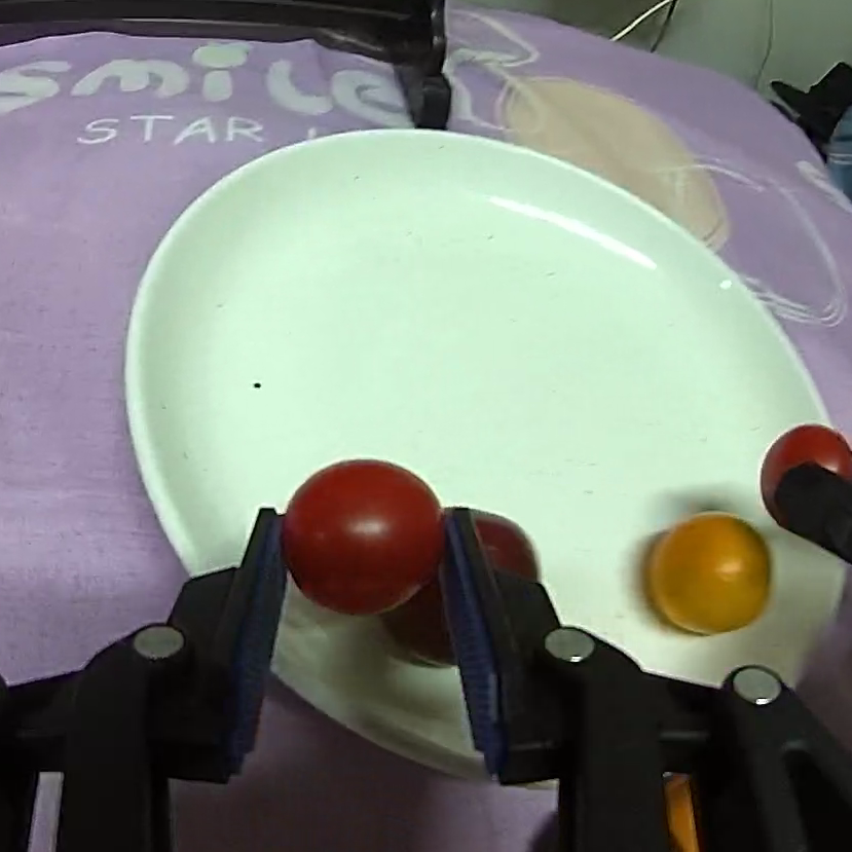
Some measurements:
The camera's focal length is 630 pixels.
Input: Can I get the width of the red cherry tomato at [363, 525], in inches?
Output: 1.1 in
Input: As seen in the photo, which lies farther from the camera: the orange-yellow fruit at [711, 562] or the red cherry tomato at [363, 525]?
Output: the orange-yellow fruit
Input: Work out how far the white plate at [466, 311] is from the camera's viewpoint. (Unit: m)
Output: 0.236 m
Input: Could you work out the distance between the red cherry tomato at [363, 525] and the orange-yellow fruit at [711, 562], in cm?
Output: 10.7 cm
